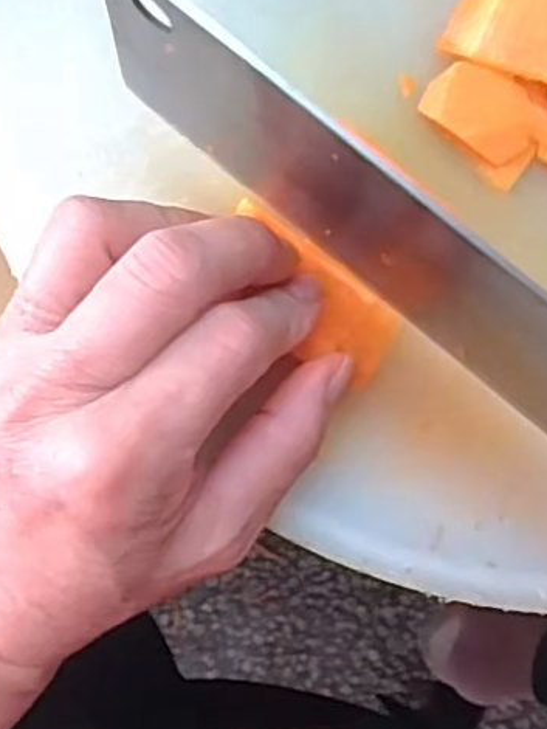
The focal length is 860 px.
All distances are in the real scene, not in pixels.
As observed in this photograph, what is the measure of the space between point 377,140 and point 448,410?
0.079 meters

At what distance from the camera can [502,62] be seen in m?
0.246

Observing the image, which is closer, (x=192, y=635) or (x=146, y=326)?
(x=146, y=326)

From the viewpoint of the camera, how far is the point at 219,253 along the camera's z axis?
18.8 cm

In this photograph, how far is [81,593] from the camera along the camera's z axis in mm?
196

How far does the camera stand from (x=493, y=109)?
0.246 meters

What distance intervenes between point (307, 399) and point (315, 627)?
788mm

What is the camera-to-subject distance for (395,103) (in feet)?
0.821

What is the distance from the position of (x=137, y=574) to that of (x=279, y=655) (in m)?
0.788

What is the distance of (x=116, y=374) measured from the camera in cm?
18.3

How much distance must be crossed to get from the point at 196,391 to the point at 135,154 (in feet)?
0.286

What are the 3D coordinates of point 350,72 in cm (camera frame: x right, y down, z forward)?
(2.2, -8.4, 25.1)

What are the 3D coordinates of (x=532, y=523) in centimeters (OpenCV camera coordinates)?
(6.9, 4.3, 23.3)

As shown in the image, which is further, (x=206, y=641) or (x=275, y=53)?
(x=206, y=641)

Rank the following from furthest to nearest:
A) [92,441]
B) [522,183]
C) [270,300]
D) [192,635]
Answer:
[192,635], [522,183], [270,300], [92,441]

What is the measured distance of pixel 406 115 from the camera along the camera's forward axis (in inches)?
9.82

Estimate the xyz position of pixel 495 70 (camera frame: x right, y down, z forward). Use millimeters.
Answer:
(62, -82, 247)

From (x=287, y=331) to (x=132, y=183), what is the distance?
0.067 m

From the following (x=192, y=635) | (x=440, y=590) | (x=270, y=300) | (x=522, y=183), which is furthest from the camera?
(x=192, y=635)

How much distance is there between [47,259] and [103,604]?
0.080 metres

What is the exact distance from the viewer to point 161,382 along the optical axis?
0.182 meters

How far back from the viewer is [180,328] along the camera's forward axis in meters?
0.185

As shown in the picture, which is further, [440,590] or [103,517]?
[440,590]
